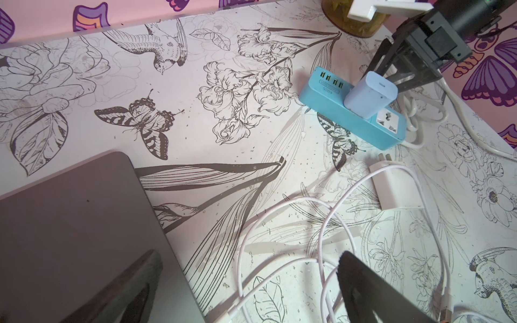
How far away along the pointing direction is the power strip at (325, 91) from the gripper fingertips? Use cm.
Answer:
21.2 cm
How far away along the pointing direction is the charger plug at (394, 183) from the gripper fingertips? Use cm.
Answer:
13.2 cm
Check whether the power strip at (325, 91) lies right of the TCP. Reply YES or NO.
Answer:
YES
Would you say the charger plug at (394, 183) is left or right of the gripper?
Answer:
right
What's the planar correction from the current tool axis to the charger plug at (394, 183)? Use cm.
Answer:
right: 18.6 cm; down: 4.5 cm
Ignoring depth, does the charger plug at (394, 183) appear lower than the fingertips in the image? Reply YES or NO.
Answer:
NO
